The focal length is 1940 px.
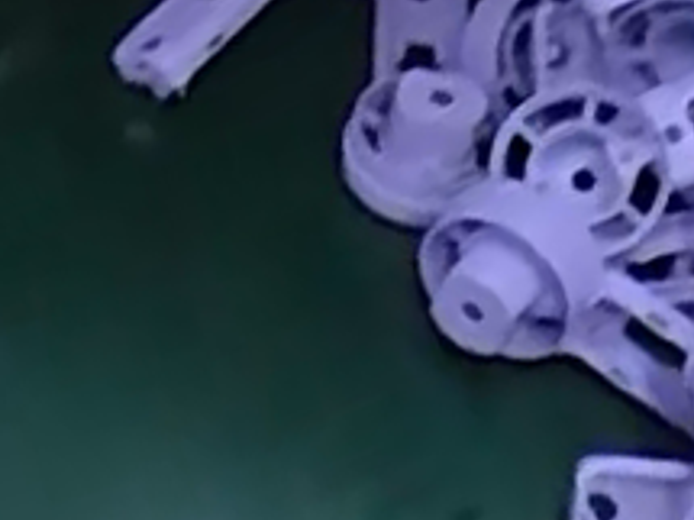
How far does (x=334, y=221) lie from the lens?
1.567 feet

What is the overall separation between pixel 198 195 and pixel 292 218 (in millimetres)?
25

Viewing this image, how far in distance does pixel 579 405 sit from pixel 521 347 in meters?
0.018

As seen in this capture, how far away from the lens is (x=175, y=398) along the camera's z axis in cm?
44.9

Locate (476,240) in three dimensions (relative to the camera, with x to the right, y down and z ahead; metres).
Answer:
(0.029, -0.004, 0.440)

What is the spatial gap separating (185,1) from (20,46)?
1.86 inches

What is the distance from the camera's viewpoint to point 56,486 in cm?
42.7

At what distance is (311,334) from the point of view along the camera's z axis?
18.06 inches

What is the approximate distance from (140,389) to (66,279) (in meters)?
0.038

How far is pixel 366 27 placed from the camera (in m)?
0.516

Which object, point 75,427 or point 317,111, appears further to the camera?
point 317,111

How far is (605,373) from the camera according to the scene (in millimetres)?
454

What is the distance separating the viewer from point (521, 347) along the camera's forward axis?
1.481 feet

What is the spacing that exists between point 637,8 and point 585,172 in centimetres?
4.2

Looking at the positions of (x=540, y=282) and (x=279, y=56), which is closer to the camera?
(x=540, y=282)

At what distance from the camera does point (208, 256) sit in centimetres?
47.4

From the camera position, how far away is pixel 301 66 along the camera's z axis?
499 mm

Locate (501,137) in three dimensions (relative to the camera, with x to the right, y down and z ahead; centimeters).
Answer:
(3.6, -2.9, 46.2)

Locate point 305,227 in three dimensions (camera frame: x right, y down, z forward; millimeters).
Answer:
(-10, -8, 476)

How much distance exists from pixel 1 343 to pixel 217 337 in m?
0.051

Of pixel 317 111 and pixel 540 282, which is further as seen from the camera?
pixel 317 111
